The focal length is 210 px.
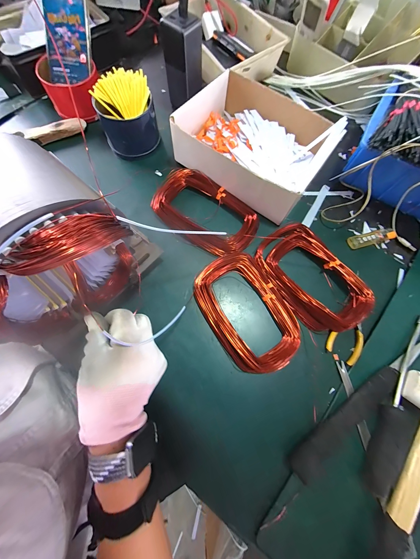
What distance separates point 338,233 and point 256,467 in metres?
0.383

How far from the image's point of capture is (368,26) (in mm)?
414

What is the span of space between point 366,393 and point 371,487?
0.100 meters

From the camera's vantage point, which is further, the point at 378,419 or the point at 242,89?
the point at 242,89

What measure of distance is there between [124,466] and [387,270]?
1.504 ft

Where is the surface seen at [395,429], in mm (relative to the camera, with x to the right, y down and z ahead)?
(231, 188, 267)

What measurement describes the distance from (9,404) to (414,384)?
1.575 ft

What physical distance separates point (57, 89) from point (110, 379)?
20.11 inches

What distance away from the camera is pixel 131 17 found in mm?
500

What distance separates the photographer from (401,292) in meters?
0.345

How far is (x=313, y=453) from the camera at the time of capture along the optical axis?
269 mm

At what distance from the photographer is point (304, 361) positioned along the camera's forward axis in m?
0.315

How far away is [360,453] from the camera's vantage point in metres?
0.282

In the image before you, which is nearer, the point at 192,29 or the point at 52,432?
the point at 52,432

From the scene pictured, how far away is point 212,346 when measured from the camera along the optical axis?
318mm

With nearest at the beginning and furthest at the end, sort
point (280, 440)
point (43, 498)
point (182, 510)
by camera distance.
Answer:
point (43, 498), point (280, 440), point (182, 510)

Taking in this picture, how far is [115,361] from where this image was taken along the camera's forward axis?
20.5 cm

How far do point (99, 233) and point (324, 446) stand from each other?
355mm

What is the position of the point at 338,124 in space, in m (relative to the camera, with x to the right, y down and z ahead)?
(0.214, -0.259, 0.357)

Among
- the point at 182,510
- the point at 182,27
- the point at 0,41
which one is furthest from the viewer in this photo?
the point at 182,510

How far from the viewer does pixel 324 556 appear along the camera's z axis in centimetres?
24.9

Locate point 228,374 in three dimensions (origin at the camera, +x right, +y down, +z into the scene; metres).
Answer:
(0.026, 0.135, 0.306)
